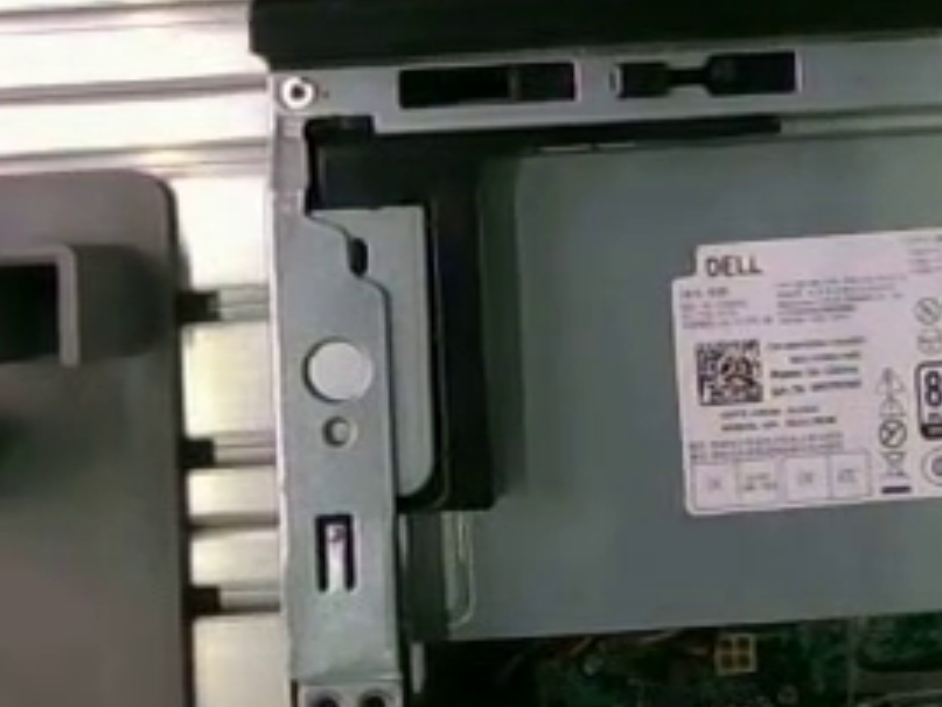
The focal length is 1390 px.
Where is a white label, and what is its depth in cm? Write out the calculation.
Location: (901, 362)
Endpoints: (908, 234), (928, 496)
Span in pixels = √((928 − 908)² + (496 − 234)²) = 263 px
True span ≈ 4.1 cm
Depth = focal length × true span / span in pixels = 1390 × 4.1 / 263 = 21.7 cm
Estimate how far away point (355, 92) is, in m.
0.209
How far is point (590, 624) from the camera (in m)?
0.217
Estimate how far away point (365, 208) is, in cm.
20.7
